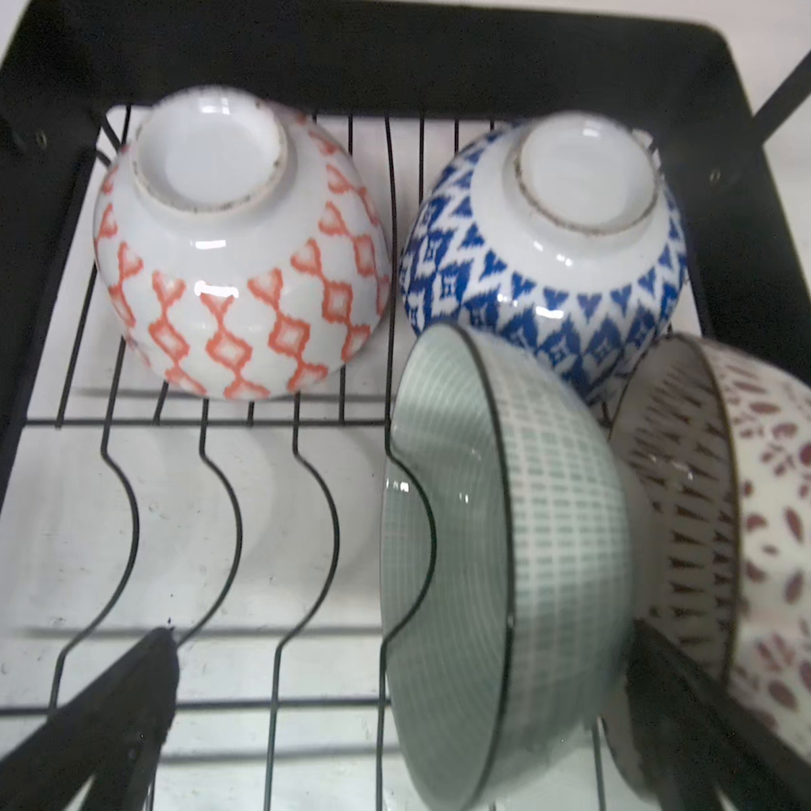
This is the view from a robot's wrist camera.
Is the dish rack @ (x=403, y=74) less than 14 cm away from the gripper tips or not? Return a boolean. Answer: false
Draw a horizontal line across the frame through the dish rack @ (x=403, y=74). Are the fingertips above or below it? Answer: below
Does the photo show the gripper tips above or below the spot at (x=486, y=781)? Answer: above
